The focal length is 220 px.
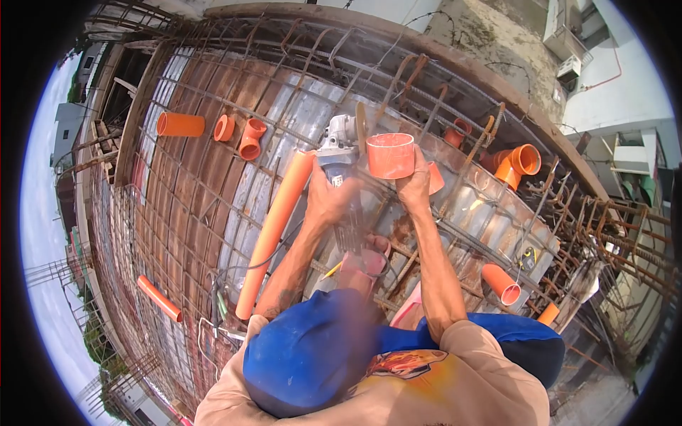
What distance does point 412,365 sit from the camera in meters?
0.224

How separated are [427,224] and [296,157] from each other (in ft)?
1.092

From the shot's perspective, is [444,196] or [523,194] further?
[523,194]

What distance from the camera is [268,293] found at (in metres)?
0.330

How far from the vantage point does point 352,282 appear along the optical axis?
521 millimetres

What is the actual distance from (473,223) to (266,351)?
58.3 centimetres

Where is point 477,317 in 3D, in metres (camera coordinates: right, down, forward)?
(0.253, 0.208, 0.365)

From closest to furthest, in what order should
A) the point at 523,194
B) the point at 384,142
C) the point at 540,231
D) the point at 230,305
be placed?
the point at 384,142, the point at 540,231, the point at 523,194, the point at 230,305

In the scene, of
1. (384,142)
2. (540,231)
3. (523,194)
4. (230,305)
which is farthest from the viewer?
(230,305)

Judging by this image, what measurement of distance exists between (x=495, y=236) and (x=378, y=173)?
0.431 metres

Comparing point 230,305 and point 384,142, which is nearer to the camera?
point 384,142

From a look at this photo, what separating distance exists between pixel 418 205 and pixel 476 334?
9.37 inches

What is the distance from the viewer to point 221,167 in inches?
26.54

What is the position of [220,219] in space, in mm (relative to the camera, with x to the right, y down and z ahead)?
(-493, 11, 700)

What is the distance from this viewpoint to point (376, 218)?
0.587 meters

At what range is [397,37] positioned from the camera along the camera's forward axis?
44.3cm

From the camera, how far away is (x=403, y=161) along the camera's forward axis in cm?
33.8

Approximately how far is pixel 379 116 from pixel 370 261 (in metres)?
0.368

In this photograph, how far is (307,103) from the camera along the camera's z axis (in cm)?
57.4

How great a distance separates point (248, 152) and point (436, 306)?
65.3cm

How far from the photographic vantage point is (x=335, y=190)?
0.349m

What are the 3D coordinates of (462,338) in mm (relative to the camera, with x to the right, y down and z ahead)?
(160, 181, 259)
